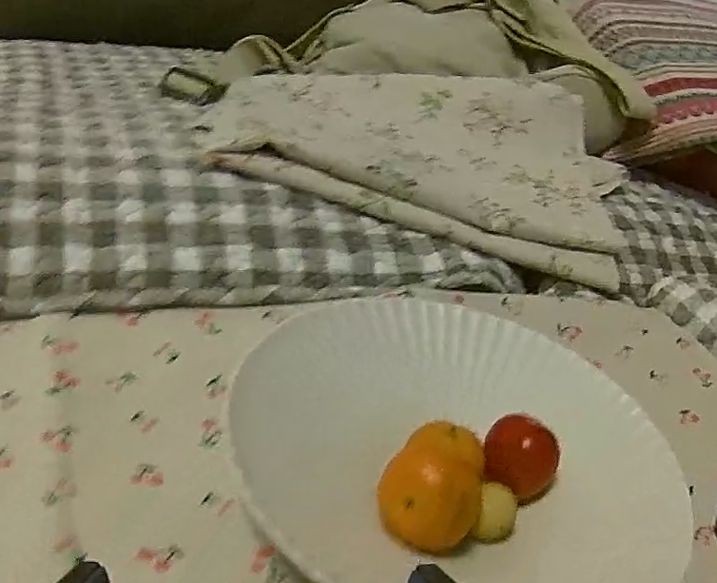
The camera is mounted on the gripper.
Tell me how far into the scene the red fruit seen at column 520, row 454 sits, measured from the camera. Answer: 30.3 centimetres
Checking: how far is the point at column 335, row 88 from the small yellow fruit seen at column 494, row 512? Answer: 42.8 centimetres
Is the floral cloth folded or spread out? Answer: Folded
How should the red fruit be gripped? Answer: Grip it gently around its sides so it doesn't get squashed or roll away.
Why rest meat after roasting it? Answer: Resting lets the juices settle back through the meat, so less runs out when it's cut.
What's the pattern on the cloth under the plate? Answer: Small red cherry-like prints
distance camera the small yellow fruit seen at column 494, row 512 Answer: 28.3 centimetres
